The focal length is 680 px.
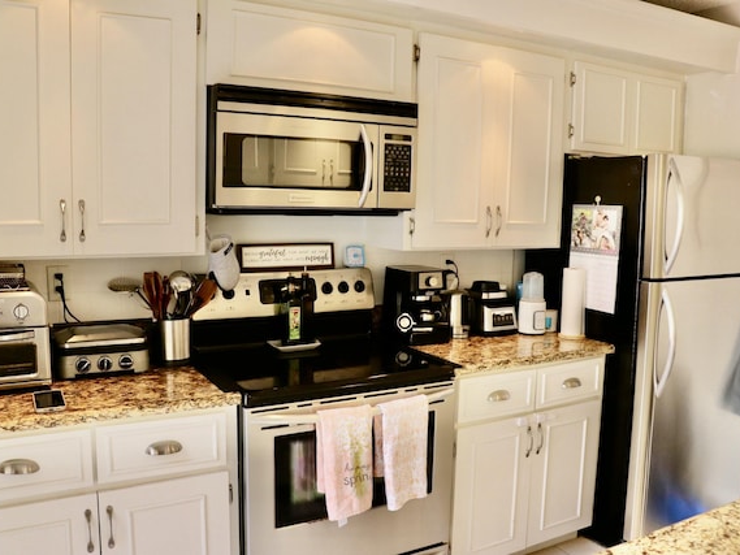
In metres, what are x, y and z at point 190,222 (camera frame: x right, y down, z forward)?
(-0.63, -0.19, 2.37)

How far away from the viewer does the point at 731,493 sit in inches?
132

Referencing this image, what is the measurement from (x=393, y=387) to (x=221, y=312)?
0.75m

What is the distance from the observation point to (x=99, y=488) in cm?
199

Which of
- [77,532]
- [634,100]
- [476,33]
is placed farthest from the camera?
[634,100]

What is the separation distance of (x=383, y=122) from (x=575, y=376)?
135 cm

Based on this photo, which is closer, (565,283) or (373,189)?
(373,189)

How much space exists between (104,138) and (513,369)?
1740 mm

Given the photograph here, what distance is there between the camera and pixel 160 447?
2056mm

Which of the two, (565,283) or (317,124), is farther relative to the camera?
(565,283)

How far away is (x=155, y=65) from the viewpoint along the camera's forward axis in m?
2.25

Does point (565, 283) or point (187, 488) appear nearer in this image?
point (187, 488)

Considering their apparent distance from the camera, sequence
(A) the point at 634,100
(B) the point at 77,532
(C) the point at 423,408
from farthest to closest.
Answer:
(A) the point at 634,100, (C) the point at 423,408, (B) the point at 77,532

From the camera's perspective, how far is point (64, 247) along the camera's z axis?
2172mm

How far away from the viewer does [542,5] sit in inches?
113

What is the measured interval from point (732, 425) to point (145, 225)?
2833mm

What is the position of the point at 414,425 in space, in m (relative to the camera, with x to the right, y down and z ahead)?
(0.15, 0.52, 2.40)

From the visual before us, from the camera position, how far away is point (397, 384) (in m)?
2.43

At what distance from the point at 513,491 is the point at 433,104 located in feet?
5.33

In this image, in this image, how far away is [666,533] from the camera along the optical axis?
128cm

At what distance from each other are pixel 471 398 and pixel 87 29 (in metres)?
1.86

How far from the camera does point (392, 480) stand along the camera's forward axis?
7.74ft

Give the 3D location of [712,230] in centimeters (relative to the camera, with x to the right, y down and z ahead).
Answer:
(150, -20, 303)
